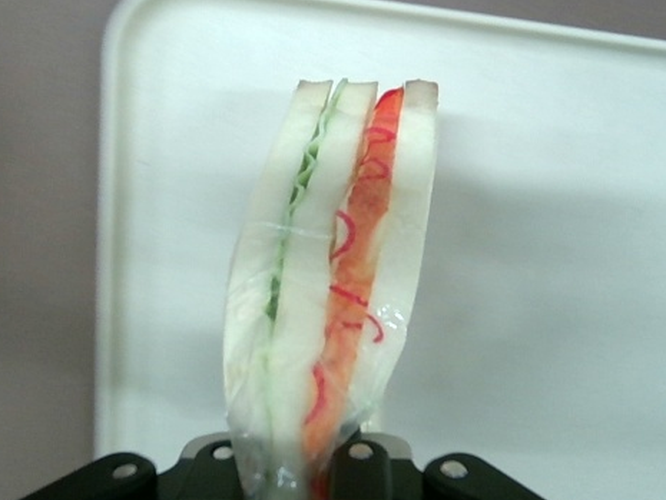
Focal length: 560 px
Operator: Guess how far the sandwich near 333,294 is from the lens. In mm, please.
Robot: 129 millimeters
Operator: How far would I have to move to get from the sandwich near 333,294 to the point at 456,95 in a straight line? In mm, please.
Robot: 133 millimeters
Operator: Say the depth of the point at 467,441. In mm, please.
Robot: 271 millimeters
Operator: Please estimate how far the point at 398,80 lies from the point at 555,171. In mm, please.
Robot: 77 millimeters
Operator: Distance from the point at 235,214 to the point at 467,441? In mm, please.
Robot: 156 millimeters
Operator: What's the distance to the point at 648,224 from the camera position? In mm, please.
Robot: 236 millimeters
Operator: How far is the point at 580,27 located from the point at 648,224? In mm, please.
Robot: 89 millimeters
